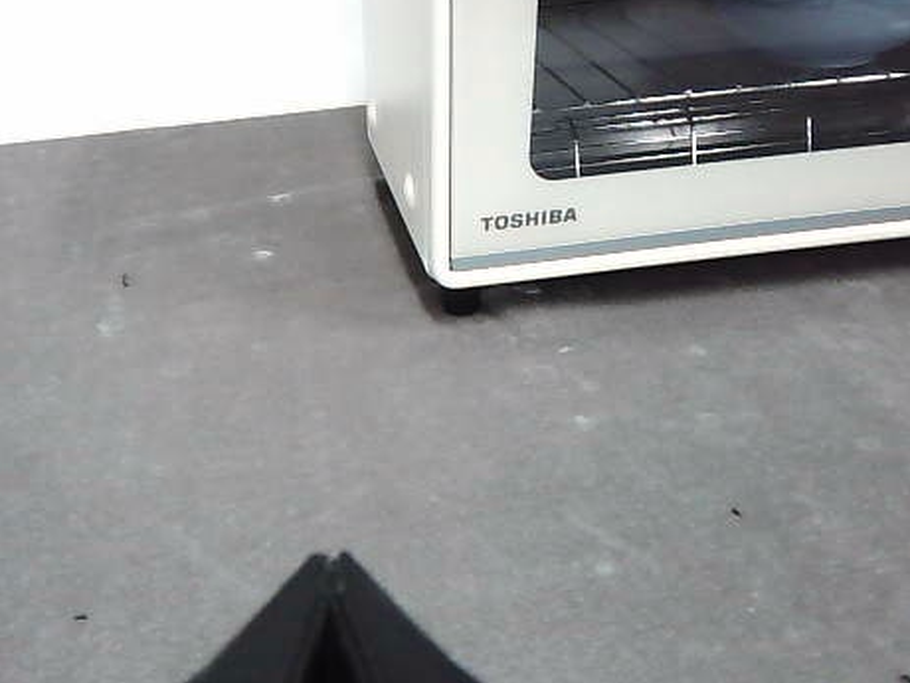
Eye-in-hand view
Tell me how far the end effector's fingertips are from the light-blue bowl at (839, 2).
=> Approx. 35.2 centimetres.
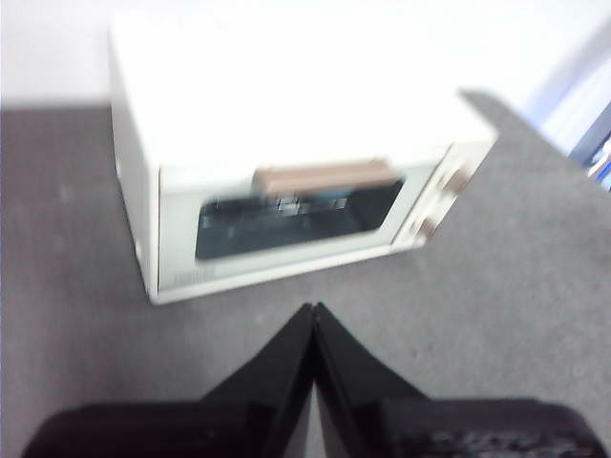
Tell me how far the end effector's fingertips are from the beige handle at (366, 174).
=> Approx. 28.2 centimetres.
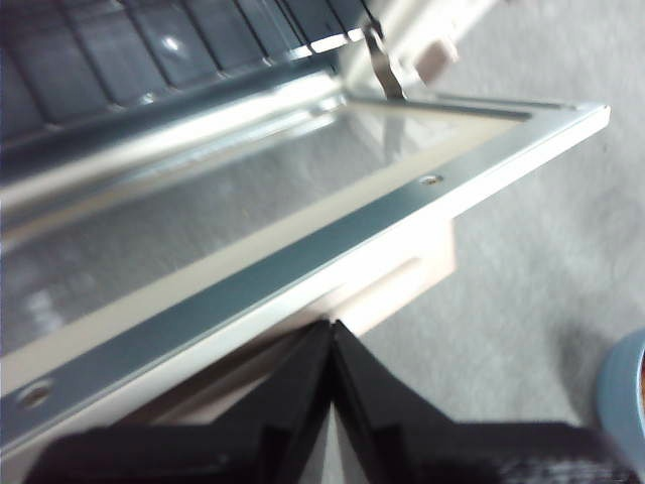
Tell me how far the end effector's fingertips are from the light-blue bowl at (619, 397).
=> Approx. 29.9 centimetres.
